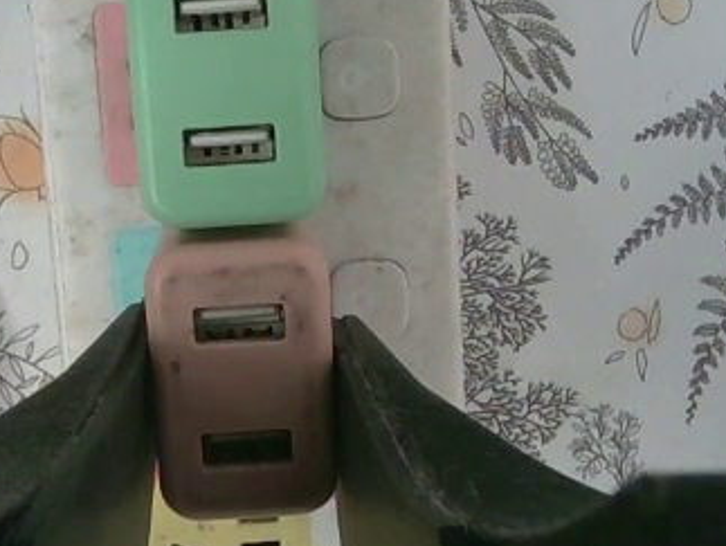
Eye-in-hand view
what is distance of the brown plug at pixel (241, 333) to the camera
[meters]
Around 0.122 m.
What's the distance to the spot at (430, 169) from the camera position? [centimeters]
Around 17.0 cm.
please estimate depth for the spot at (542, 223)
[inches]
Around 8.2 in.
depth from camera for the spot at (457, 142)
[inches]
Around 7.9 in.
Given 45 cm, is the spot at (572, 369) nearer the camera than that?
Yep.
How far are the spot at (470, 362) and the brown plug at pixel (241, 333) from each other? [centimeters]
Around 9.9 cm.
